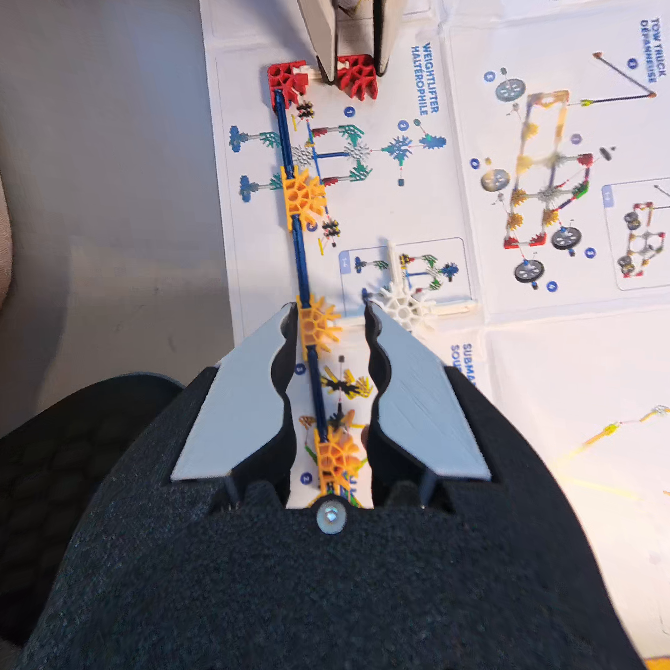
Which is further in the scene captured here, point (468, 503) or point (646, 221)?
point (646, 221)

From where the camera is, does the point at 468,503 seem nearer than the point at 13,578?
Yes

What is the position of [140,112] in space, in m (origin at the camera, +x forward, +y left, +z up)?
(0.166, 0.115, 0.132)

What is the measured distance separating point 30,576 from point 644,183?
39.1 cm

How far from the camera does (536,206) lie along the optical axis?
0.554 feet

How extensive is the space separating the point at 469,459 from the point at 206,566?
0.056 meters

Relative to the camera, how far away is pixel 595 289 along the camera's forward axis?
16.7 cm

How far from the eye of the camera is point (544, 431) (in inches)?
6.36

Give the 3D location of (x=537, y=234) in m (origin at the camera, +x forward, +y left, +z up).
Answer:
(0.168, -0.121, 0.060)

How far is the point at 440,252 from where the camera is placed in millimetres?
167

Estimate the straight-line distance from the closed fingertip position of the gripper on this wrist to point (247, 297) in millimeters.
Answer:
52

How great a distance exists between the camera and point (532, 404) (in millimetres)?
163

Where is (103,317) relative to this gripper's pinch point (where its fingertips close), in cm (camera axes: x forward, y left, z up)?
(0.8, 13.2, -0.4)

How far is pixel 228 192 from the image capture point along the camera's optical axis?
16.6 centimetres

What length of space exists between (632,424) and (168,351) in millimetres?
270

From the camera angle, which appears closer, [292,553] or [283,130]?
[292,553]

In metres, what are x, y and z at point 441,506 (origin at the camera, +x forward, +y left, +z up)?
(0.062, -0.023, -0.038)

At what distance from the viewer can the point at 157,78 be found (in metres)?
0.167

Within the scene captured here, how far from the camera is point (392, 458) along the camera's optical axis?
7.0cm

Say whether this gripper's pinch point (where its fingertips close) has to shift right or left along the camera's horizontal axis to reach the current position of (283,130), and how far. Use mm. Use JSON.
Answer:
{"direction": "left", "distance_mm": 30}

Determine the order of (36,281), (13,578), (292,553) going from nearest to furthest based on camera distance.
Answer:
(292,553) < (13,578) < (36,281)

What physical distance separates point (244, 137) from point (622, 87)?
0.233m

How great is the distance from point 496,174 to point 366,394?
15.3cm

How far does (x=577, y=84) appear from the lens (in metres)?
0.172

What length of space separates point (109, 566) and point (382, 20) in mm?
235

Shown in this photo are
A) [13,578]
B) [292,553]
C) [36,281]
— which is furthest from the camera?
[36,281]

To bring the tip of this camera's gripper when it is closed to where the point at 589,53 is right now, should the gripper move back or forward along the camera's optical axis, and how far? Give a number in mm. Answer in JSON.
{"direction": "forward", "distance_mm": 21}
